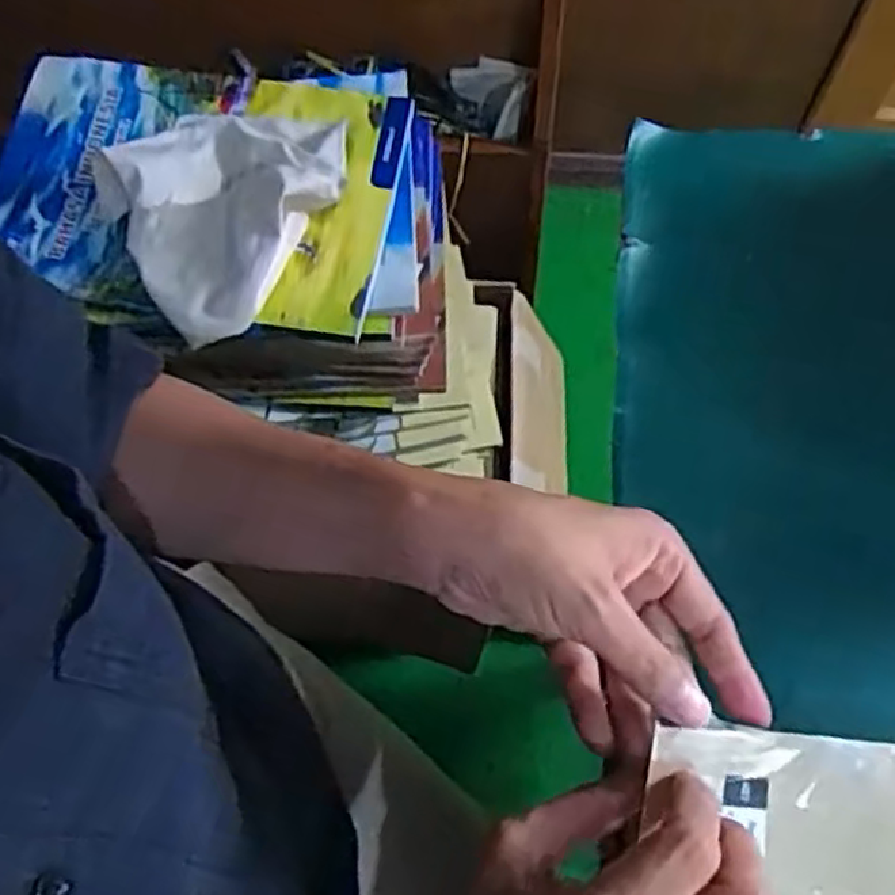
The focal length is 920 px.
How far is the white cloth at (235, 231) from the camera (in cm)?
63.3
